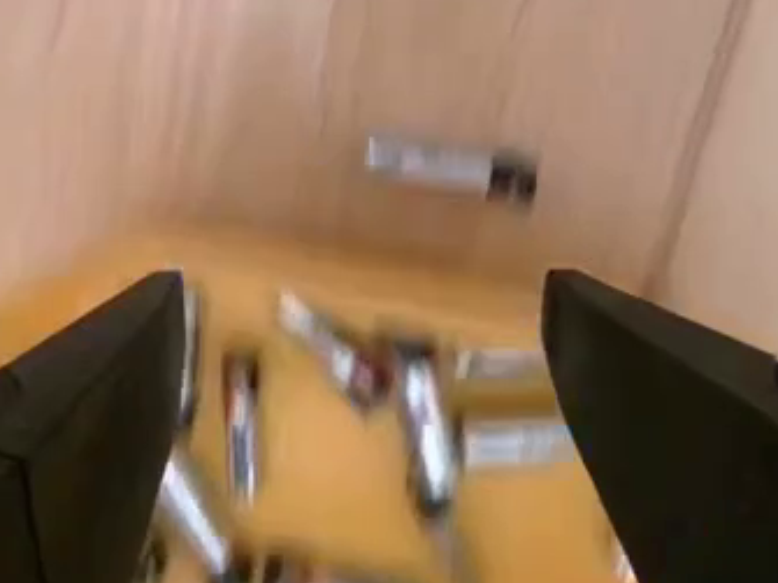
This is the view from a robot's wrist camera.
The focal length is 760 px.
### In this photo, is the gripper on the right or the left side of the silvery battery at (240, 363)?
right

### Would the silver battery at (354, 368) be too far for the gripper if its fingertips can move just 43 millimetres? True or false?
true

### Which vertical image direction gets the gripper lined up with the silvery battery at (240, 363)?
down

